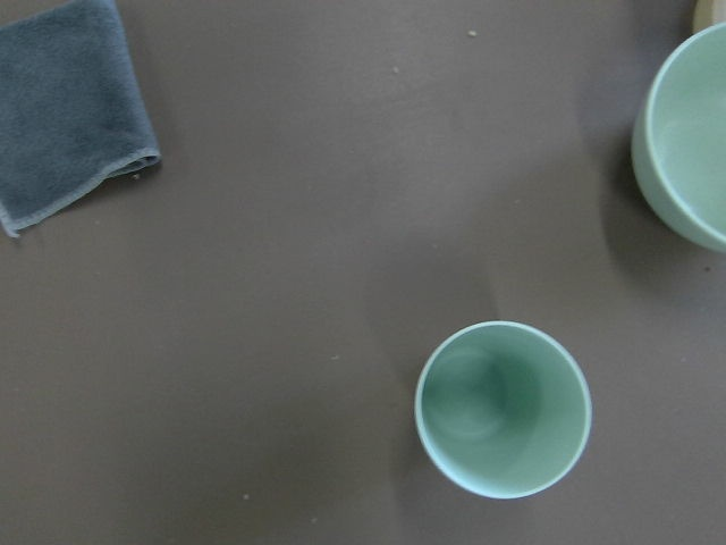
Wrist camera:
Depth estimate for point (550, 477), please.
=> The camera is separated from point (550, 477) by 23 cm.
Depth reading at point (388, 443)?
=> From where the picture was taken, point (388, 443) is about 31 cm away.
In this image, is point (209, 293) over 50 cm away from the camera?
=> No.
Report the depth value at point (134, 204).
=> From the lens, point (134, 204) is about 33 cm away.
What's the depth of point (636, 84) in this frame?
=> Looking through the camera, point (636, 84) is about 34 cm away.
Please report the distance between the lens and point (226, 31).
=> The camera is separated from point (226, 31) by 35 cm.
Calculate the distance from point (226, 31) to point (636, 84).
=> The estimated distance from point (636, 84) to point (226, 31) is 27 cm.
